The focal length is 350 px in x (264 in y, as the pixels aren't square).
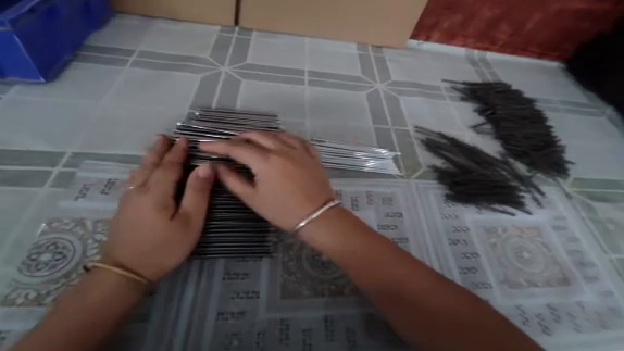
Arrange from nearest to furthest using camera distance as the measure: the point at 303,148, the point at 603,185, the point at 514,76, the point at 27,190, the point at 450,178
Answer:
the point at 303,148, the point at 27,190, the point at 450,178, the point at 603,185, the point at 514,76

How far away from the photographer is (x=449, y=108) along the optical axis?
1.932 ft

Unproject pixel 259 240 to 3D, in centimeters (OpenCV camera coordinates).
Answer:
(-5.2, 8.6, 38.6)

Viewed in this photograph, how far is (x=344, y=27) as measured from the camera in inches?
24.54

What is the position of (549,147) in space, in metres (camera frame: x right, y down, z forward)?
(0.388, -0.059, 0.533)

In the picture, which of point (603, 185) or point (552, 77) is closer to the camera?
point (603, 185)

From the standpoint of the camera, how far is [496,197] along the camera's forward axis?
48.1 cm

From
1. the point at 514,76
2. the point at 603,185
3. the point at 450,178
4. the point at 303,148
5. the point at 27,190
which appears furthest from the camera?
the point at 514,76

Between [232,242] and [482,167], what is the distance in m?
0.372

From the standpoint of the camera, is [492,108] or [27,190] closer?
[27,190]

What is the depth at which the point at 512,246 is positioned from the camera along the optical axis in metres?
0.442

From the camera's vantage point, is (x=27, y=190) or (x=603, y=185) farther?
(x=603, y=185)

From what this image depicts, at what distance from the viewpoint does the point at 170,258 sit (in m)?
0.289

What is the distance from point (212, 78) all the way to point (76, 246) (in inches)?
12.99

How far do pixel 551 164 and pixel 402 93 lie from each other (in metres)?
0.289

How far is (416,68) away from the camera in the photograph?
64.8cm

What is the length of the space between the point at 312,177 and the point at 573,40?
842 mm

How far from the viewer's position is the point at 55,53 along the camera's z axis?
0.457 metres

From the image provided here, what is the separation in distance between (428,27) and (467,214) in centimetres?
53.8

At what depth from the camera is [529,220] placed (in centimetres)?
47.0

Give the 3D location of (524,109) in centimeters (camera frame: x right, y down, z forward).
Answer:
(39.0, -15.9, 58.5)

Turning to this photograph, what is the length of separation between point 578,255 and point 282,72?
0.549 meters

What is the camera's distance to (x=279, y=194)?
0.302 m
